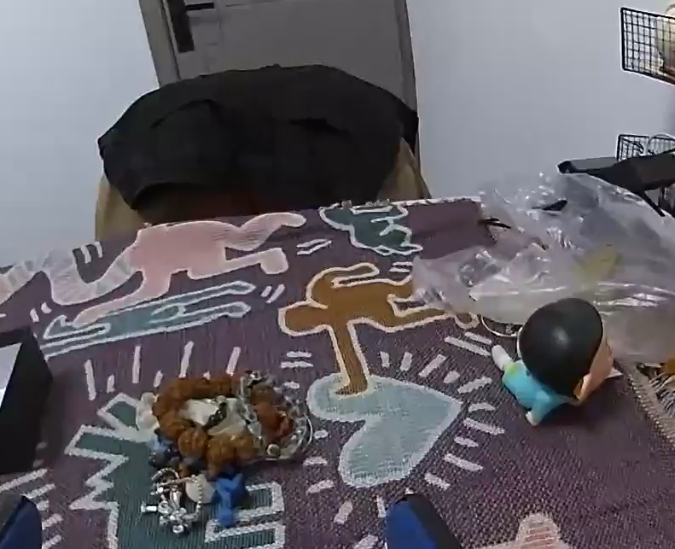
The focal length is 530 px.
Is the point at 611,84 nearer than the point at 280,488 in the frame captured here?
No

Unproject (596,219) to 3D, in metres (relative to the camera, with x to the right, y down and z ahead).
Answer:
(0.239, -0.058, 0.441)

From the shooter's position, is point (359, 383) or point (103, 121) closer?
point (359, 383)

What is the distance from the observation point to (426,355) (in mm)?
426

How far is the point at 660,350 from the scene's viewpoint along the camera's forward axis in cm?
35.8

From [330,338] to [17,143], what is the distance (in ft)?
5.512

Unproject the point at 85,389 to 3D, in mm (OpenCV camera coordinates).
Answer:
(-213, 96, 404)

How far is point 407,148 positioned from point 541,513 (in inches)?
25.79

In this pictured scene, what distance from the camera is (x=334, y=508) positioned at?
0.985ft

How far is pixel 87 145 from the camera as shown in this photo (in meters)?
1.681

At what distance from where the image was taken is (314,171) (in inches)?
30.63

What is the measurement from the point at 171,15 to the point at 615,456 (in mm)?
1733

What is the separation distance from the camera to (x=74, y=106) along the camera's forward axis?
1.605m

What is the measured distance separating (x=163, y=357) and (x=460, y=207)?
0.403 m

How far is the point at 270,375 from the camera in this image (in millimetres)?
379

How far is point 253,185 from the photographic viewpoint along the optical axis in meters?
0.809

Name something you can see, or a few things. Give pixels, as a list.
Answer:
- clear plastic bag [571, 271]

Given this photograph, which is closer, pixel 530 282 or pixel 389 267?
pixel 530 282
